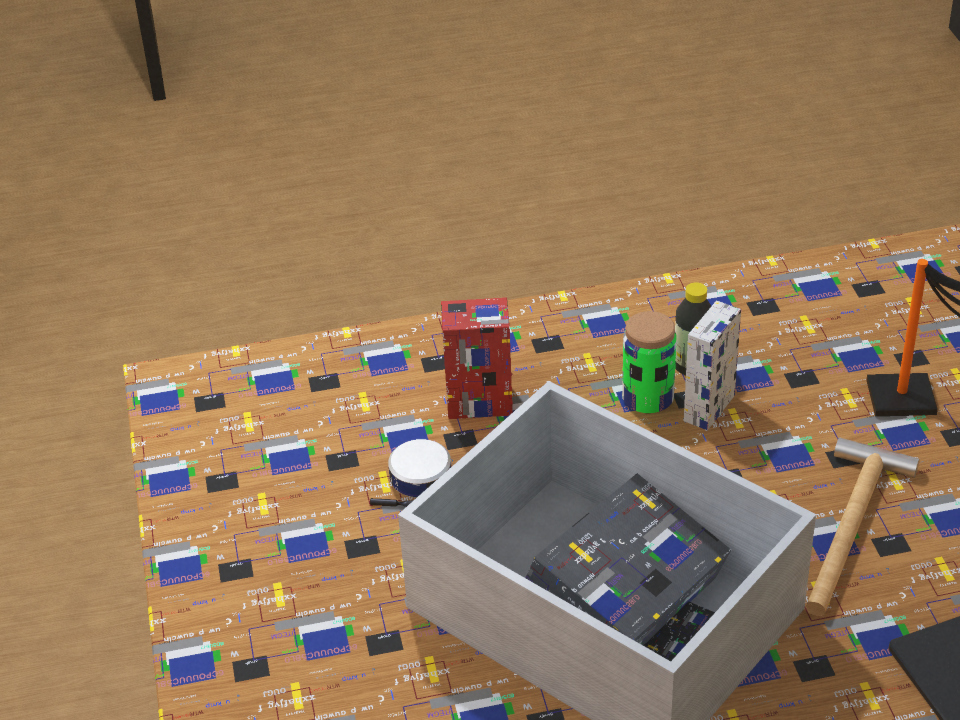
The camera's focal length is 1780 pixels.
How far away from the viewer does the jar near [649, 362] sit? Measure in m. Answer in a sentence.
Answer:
In camera coordinates, the jar near [649, 362] has a depth of 2.45 meters.
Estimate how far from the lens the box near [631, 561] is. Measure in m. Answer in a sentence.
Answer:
In camera coordinates, the box near [631, 561] has a depth of 2.18 meters.
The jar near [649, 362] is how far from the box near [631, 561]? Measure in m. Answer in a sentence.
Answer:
Between the box near [631, 561] and the jar near [649, 362], the distance is 0.36 meters.
